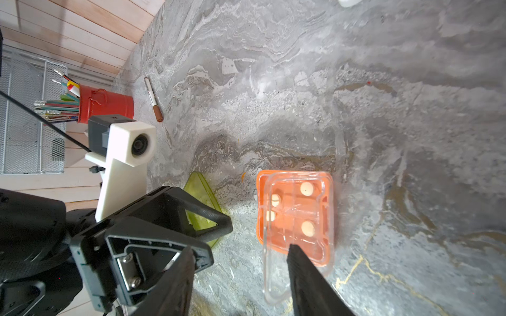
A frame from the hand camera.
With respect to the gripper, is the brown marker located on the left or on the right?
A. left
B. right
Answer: A.
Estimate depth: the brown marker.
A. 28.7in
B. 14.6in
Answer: B.
